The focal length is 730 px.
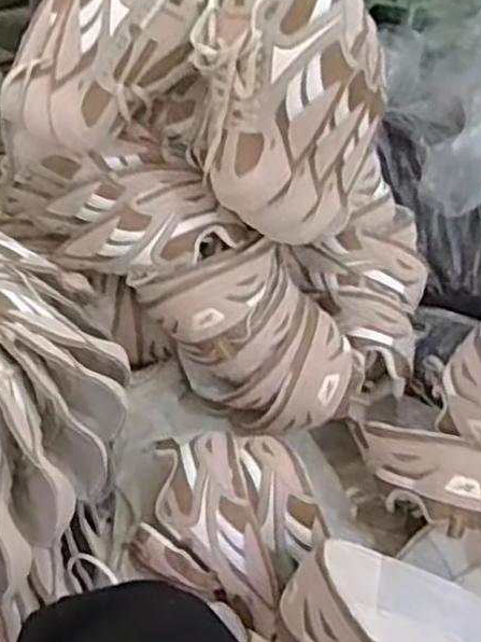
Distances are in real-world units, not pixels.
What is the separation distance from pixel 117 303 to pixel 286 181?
0.968 ft

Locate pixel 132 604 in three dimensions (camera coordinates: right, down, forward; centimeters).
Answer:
(-6.4, 16.5, 42.0)

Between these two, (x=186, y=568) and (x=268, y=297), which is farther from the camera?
(x=268, y=297)

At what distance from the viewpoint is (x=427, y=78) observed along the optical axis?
4.275 feet

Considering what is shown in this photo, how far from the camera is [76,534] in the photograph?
2.495ft

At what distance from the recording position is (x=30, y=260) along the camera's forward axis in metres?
0.755

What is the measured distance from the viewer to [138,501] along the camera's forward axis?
835mm

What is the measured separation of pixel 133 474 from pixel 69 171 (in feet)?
1.224

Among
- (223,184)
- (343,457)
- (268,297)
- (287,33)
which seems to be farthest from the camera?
(343,457)

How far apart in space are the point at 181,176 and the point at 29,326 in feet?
0.847

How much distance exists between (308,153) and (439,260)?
1.344 feet

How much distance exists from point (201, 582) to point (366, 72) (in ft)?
1.769

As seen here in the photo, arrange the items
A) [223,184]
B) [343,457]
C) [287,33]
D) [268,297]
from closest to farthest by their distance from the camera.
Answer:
[287,33], [223,184], [268,297], [343,457]

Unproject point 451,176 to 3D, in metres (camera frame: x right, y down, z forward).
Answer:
(0.272, -0.194, 1.019)

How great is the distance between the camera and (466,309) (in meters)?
1.063

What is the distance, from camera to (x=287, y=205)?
2.498 ft

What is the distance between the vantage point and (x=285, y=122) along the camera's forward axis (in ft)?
2.314

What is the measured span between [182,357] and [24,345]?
284 millimetres

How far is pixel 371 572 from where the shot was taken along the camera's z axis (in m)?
0.789

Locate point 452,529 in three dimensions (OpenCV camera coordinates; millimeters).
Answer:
(215, 218, 811)

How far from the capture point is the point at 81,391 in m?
0.737

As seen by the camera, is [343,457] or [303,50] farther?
[343,457]

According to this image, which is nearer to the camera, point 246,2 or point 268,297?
point 246,2
